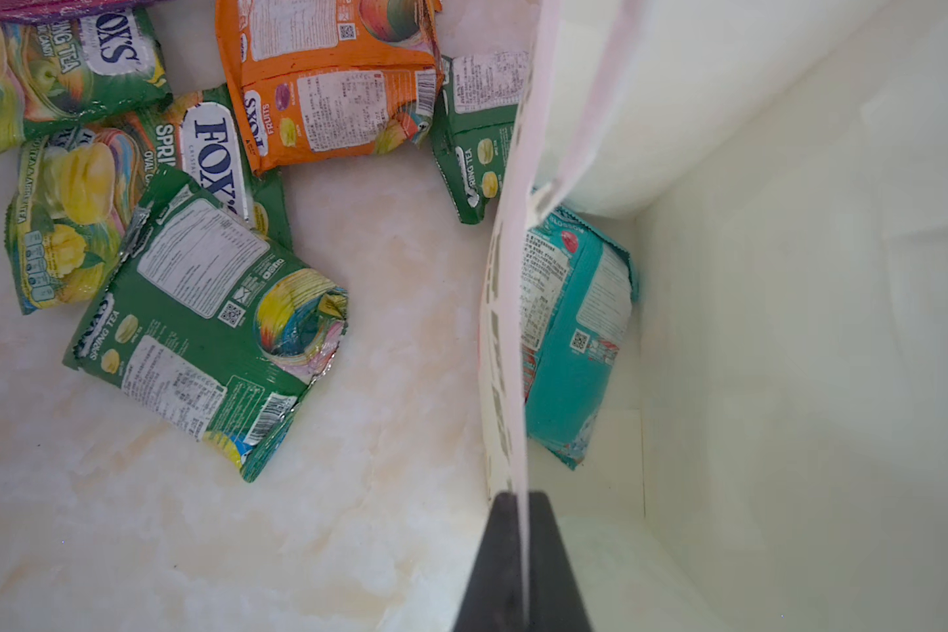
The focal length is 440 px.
**Seen from the camera, would moving rightward make the gripper's sideways miss of the green packet seen at (213, 327) worse?**
Yes.

**Which way does the green packet seen at (213, 327) travel if it's shoved inward, toward the photo's middle, right or left?**
Right.

